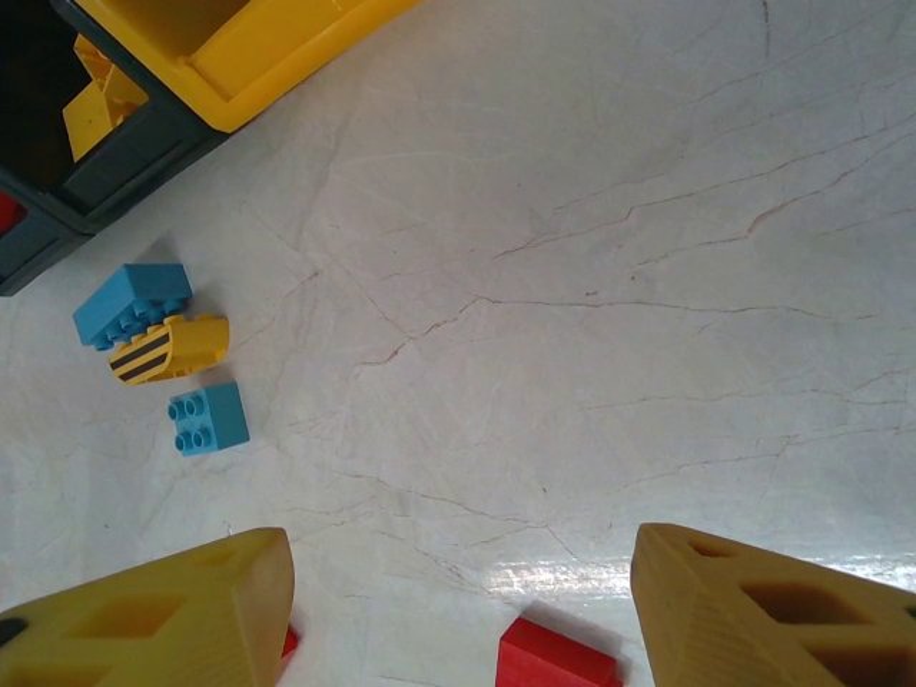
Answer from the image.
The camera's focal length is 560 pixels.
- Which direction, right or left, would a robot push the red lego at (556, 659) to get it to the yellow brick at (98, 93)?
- Left.
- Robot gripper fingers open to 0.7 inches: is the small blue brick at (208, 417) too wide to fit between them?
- Yes.
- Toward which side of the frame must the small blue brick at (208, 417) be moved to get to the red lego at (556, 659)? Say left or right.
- Right.
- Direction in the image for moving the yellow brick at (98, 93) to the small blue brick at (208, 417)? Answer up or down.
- Down.
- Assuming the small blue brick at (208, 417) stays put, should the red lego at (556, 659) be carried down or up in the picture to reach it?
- Up.
